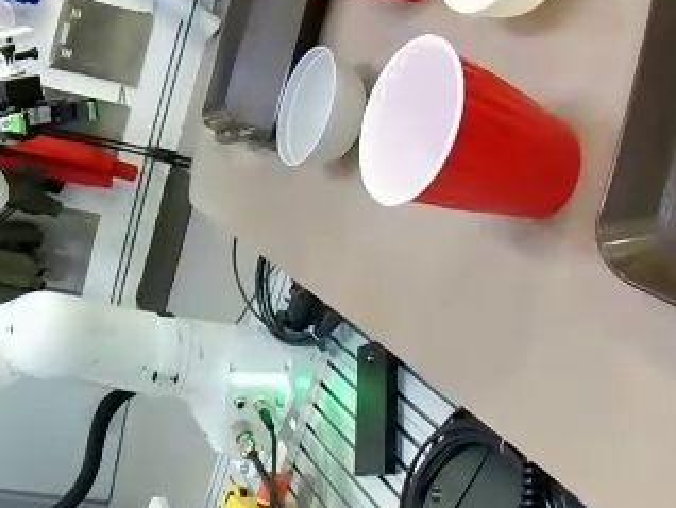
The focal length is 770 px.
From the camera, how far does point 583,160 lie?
1.475ft

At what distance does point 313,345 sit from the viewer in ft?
3.23

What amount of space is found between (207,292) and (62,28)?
72.06 inches

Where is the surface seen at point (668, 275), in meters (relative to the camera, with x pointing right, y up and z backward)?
(0.166, -0.007, -0.361)

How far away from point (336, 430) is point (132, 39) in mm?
3955

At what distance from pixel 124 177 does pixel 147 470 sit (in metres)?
1.76

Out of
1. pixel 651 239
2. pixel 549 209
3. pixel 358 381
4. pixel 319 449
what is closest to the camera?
pixel 651 239

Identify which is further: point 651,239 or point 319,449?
point 319,449

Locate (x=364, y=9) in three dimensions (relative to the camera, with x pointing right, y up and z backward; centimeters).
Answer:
(3.2, 24.2, -74.0)

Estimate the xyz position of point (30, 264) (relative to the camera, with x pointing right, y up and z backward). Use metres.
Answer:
(-1.738, -0.043, -4.131)

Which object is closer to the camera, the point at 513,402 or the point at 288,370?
the point at 513,402

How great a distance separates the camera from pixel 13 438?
440.5 cm

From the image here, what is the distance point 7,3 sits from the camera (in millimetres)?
3931

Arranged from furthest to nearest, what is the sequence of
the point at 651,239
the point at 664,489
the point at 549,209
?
1. the point at 549,209
2. the point at 651,239
3. the point at 664,489

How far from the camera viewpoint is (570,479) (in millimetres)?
402

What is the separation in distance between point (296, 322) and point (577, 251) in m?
0.60

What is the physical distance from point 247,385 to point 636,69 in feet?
2.35

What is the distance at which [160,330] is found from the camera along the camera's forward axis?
961 millimetres

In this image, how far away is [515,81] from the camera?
0.52 metres

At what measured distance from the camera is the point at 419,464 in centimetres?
75.6

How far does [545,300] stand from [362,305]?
21.7cm

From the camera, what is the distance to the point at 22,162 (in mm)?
4147

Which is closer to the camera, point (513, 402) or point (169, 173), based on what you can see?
point (513, 402)
